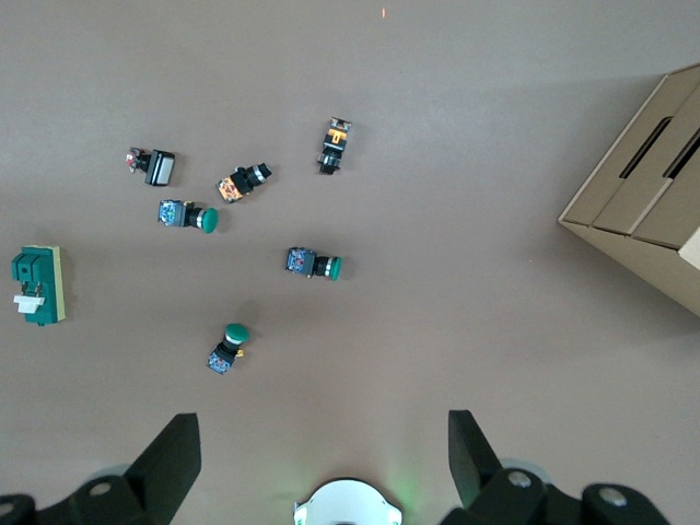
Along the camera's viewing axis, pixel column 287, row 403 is 70.9 cm out.
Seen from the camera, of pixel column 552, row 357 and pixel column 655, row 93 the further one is pixel column 552, row 357.
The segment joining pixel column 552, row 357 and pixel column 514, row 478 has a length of 64.4 cm.
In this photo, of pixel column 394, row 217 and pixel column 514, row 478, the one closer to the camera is pixel column 514, row 478.
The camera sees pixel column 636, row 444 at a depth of 70.4 cm.
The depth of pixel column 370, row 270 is 65.5 cm.
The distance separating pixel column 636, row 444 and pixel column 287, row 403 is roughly 59.0 cm.
